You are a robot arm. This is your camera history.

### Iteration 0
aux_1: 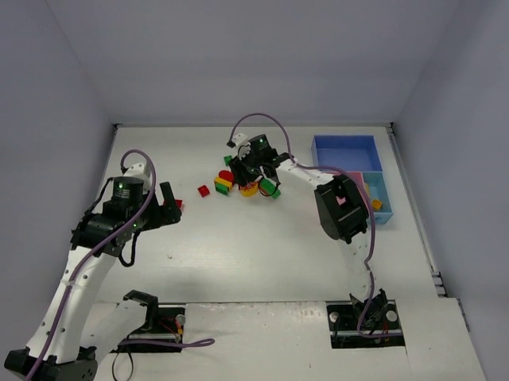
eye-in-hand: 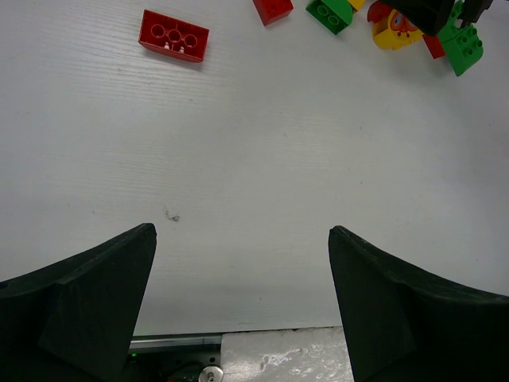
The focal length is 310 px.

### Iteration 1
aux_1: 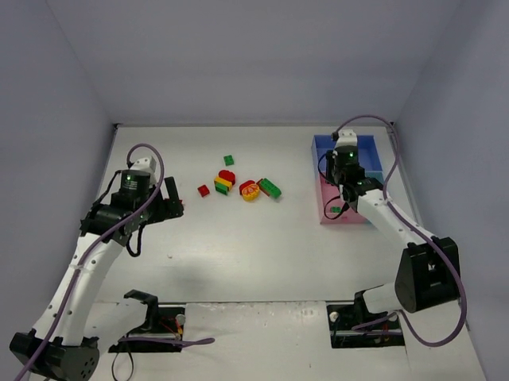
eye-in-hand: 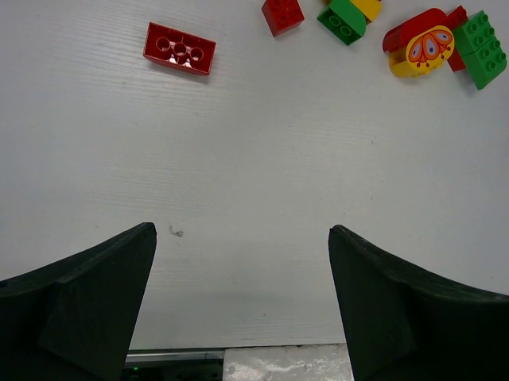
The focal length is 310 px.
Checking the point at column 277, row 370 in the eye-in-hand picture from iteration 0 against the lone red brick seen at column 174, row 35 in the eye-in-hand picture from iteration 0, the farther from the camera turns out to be the point at column 277, row 370 in the eye-in-hand picture from iteration 0.
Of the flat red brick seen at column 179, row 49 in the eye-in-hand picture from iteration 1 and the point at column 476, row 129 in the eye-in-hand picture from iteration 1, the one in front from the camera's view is the flat red brick seen at column 179, row 49 in the eye-in-hand picture from iteration 1.
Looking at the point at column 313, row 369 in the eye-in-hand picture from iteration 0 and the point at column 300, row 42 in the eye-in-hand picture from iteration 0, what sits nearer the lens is the point at column 300, row 42 in the eye-in-hand picture from iteration 0.
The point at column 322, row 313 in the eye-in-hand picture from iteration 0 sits 40.3cm from the camera.
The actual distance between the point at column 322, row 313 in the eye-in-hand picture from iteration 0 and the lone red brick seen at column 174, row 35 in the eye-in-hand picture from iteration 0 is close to 36.8cm.
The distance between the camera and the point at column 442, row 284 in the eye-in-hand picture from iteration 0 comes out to 7.8cm.
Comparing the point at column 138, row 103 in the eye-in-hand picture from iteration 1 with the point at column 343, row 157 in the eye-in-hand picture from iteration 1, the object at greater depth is the point at column 343, row 157 in the eye-in-hand picture from iteration 1.
